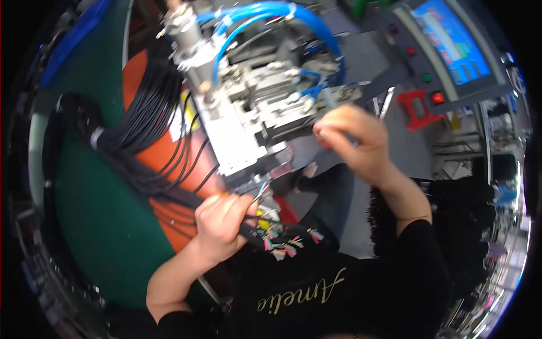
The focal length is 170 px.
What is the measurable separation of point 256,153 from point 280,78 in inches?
5.66

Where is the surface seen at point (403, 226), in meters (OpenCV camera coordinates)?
(0.260, 0.097, 0.264)

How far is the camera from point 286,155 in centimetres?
42.8

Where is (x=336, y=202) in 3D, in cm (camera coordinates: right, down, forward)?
(22.4, 8.7, 58.5)

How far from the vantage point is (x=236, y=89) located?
242 mm

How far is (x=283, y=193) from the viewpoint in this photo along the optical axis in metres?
1.079

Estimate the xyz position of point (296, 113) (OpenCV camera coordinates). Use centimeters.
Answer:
(3.8, -10.4, 26.5)

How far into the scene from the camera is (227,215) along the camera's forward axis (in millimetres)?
195

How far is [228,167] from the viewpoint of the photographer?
205 mm

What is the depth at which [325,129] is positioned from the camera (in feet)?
0.589

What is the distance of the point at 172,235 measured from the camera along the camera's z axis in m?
0.262

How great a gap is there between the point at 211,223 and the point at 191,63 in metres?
0.177

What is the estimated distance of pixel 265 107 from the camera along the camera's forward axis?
0.240 meters

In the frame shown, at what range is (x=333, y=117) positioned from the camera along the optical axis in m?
0.175
